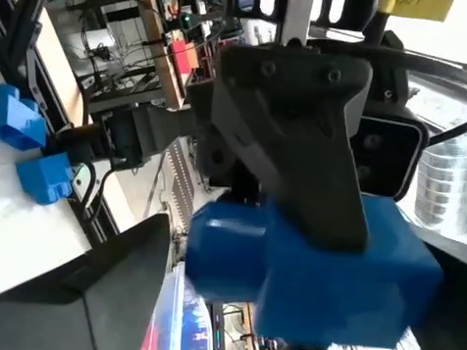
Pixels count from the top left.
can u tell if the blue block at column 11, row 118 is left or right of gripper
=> left
